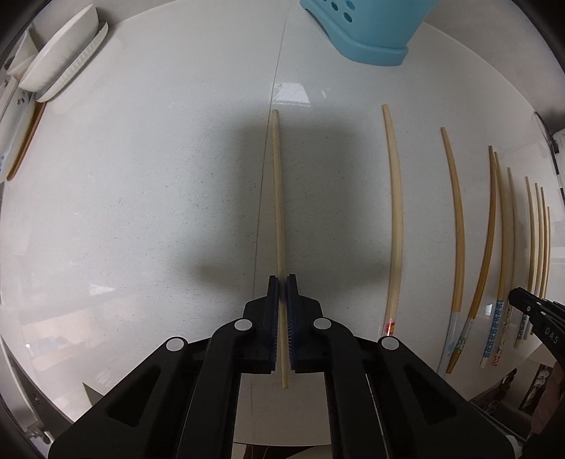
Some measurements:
The point at (166, 235) — depth?
It's about 13.2 centimetres away.
I want to know how far the point at (271, 209) is from the camera.
I'd say 13.4 centimetres.
Along the viewing direction, how far away is the point at (328, 140)?
About 13.9 centimetres.
Please tell me the depth of the point at (394, 104) as seen from the camera.
I'd say 14.3 centimetres.
How far off is the point at (286, 220) from whoever took this picture?
Looks like 13.4 centimetres.
